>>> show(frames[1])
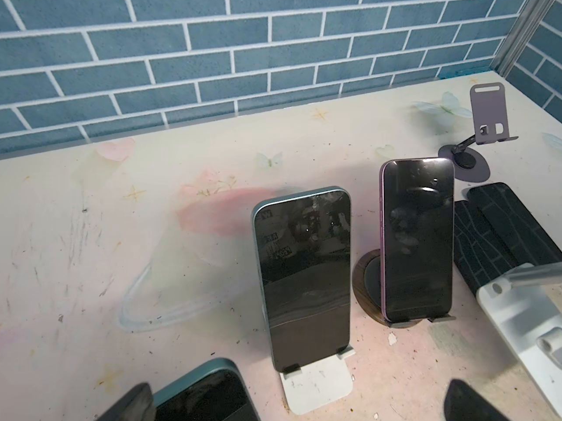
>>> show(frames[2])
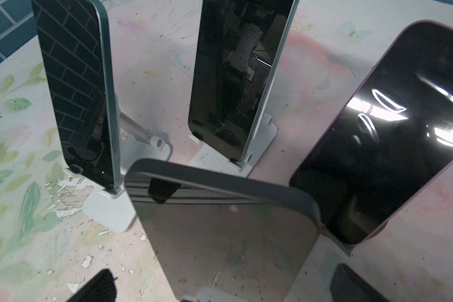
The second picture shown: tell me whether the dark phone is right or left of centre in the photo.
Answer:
Left
